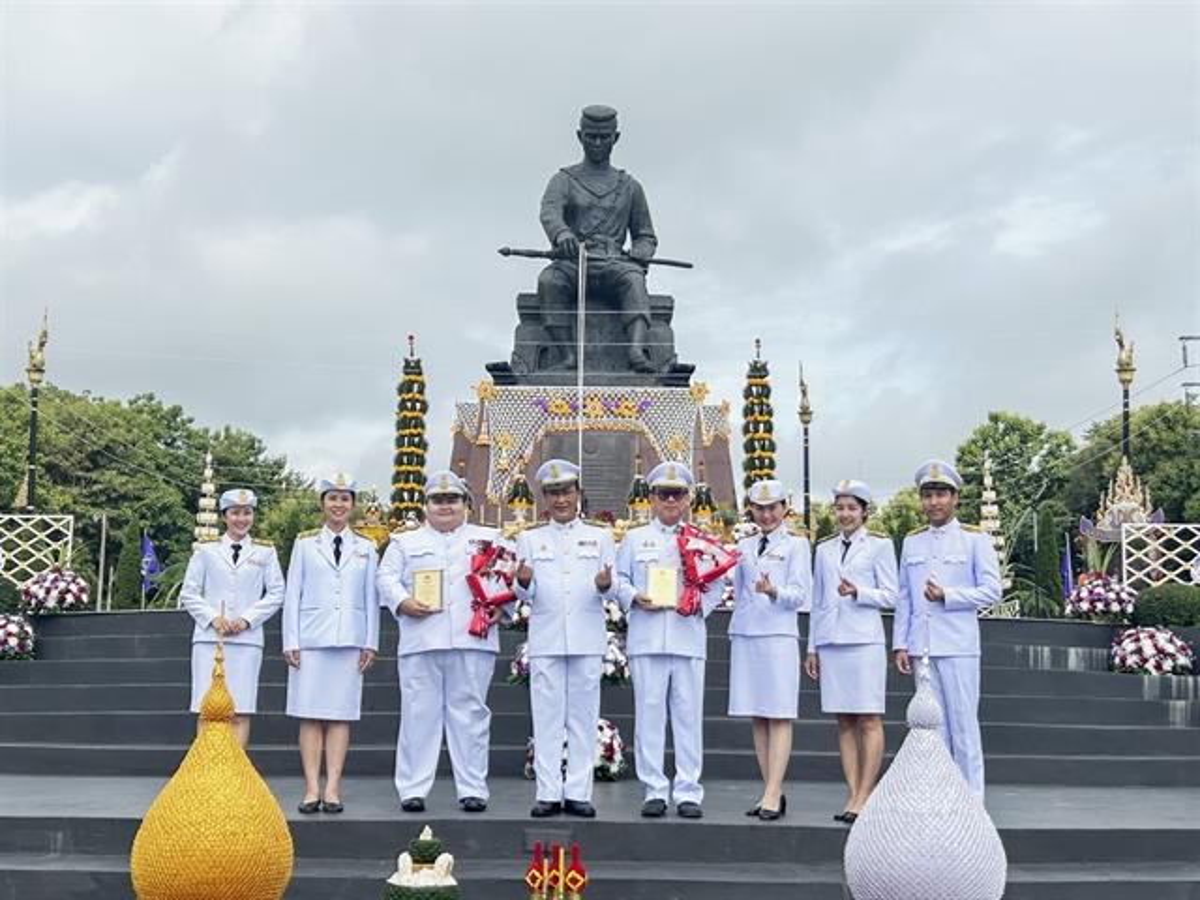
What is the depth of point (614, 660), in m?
10.180
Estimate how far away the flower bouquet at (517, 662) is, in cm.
1024.2
